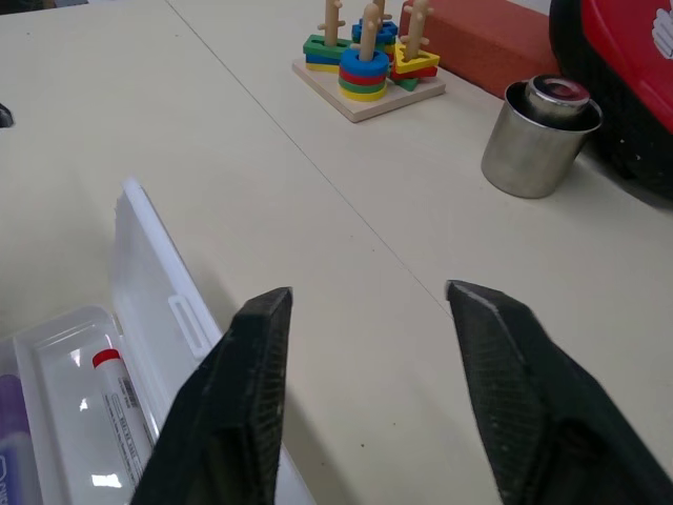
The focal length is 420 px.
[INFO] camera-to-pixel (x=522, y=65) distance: 421 mm
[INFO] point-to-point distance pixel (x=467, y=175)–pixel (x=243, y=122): 214 mm
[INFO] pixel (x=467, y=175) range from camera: 369 mm
